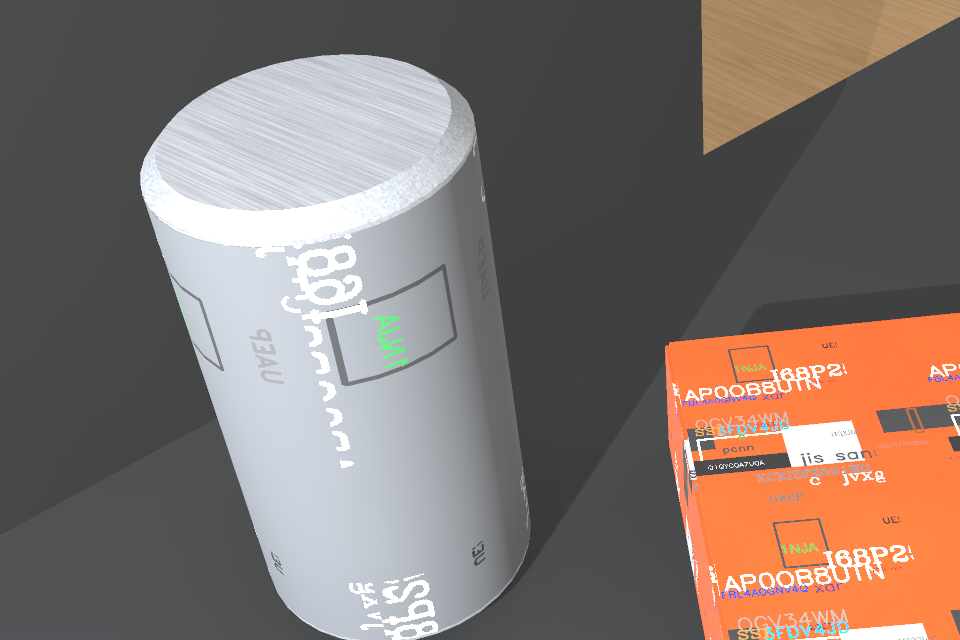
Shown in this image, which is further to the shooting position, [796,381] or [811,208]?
[811,208]

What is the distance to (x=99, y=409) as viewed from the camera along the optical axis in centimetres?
75.2

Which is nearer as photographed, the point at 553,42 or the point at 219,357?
the point at 219,357

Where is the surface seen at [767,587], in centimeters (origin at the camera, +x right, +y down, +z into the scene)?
(5.8, 5.4, 26.0)

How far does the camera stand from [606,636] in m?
0.298

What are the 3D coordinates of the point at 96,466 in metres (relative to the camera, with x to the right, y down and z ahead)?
(-0.228, 0.087, 0.769)

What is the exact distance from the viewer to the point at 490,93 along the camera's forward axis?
82.1 centimetres

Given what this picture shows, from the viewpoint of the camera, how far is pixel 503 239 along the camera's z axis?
2.913ft

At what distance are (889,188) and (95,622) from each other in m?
0.276

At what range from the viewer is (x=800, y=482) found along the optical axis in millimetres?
281

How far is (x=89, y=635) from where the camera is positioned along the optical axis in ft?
1.039

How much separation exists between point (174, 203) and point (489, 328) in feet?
0.228

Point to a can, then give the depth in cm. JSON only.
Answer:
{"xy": [350, 335], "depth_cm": 24.2}

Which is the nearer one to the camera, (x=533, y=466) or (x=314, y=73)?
(x=314, y=73)

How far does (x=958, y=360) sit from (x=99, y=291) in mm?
523

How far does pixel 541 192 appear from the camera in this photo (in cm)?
88.9

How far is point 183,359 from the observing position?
2.532ft

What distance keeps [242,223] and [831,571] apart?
0.444 feet
